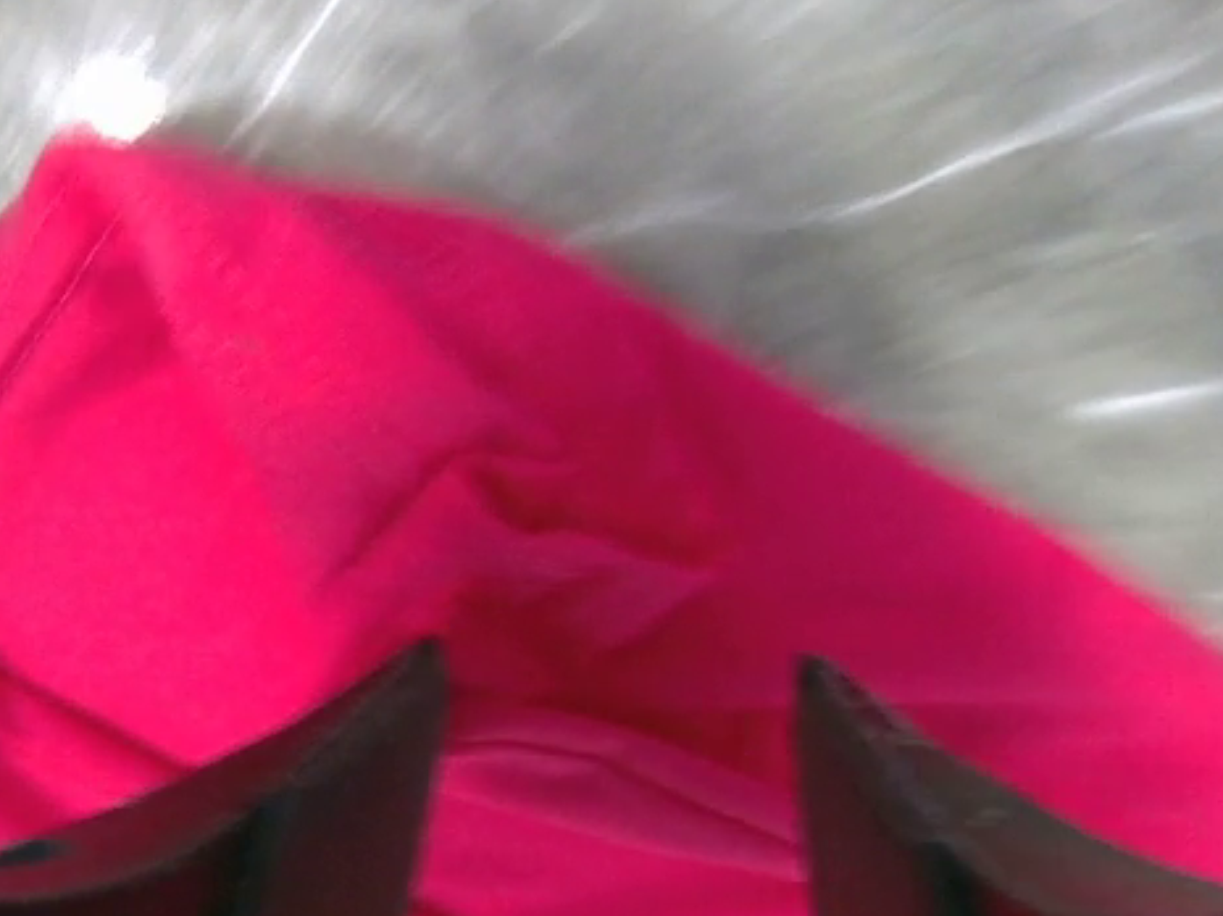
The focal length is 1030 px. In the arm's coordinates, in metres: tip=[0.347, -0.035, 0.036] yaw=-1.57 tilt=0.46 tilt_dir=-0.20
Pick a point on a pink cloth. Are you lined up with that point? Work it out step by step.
Pink cloth: at (345, 493)
Going straight down, the gripper lands at: (608, 600)
Offset right in the picture ≈ -0.041 m
Offset up in the picture ≈ 0.019 m
Picture right, in the arm's axes = (cos(yaw), sin(yaw)) = (cos(-1.57), sin(-1.57)) = (0.001, -1.000)
Picture up, in the arm's axes = (-sin(yaw), cos(yaw)) = (1.000, 0.001)
Move = offset right × picture right + offset up × picture up = -0.041 × (0.001, -1.000) + 0.019 × (1.000, 0.001) = (0.019, 0.041) m
New position = tip + move = (0.347, -0.035) + (0.019, 0.041) = (0.366, 0.006) m
Length of the move = √(0.019² + 0.041²) = 0.045 m
Lined up (within 0.02 m)? 0.045 ≥ 0.02, so no
